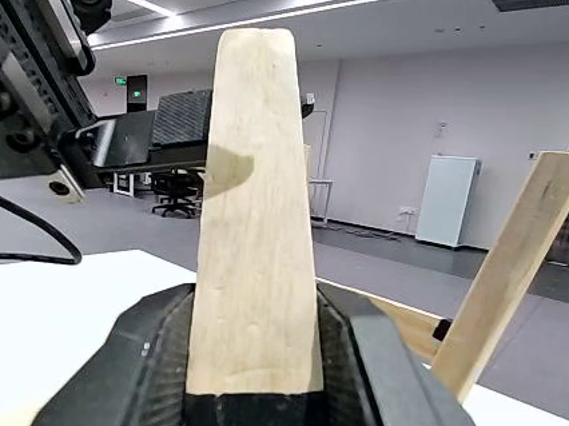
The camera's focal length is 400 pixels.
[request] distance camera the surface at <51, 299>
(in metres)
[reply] I'd estimate 0.507 m.
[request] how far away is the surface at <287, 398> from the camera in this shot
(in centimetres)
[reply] Around 7.1 cm.
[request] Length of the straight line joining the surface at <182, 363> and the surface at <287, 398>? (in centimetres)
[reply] 2.1 cm
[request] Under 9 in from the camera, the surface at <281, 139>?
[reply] yes
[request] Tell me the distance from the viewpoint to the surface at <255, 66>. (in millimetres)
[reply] The depth is 121 mm.
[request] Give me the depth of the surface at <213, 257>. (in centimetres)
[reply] Roughly 8.8 cm from the viewpoint.
